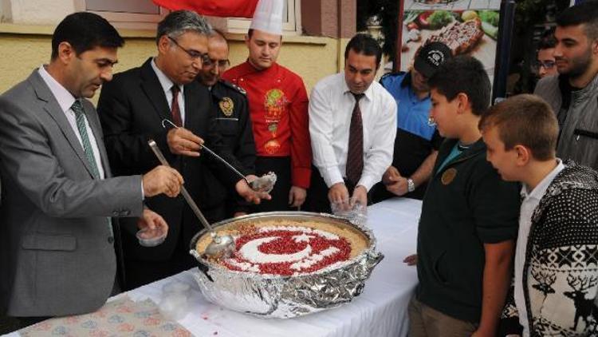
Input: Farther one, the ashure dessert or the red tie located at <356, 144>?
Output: the red tie
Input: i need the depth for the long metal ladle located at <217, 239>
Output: roughly 208 centimeters
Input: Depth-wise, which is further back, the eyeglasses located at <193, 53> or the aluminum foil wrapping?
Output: the eyeglasses
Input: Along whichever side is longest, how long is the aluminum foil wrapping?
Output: roughly 53 centimeters
